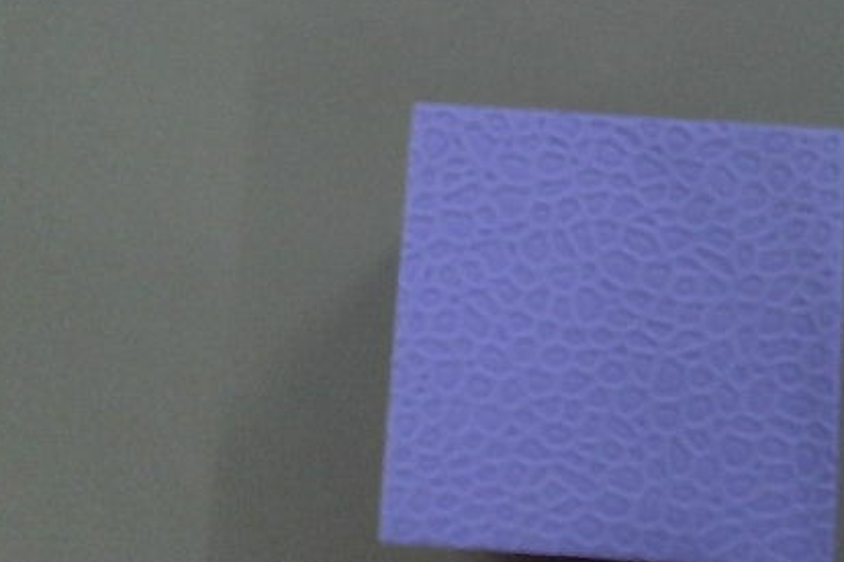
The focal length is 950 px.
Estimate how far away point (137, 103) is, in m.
0.194
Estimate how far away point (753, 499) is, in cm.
12.4
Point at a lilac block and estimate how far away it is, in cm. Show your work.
Pixel: (616, 356)
Opposite edges: (397, 323), (838, 352)
Size in the image = √((838 − 397)² + (352 − 323)²) = 442 px
Real size ≈ 5.9 cm
Depth = focal length × real size ÷ size in the image = 950 × 5.9 ÷ 442 = 12.7 cm
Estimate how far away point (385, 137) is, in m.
0.194
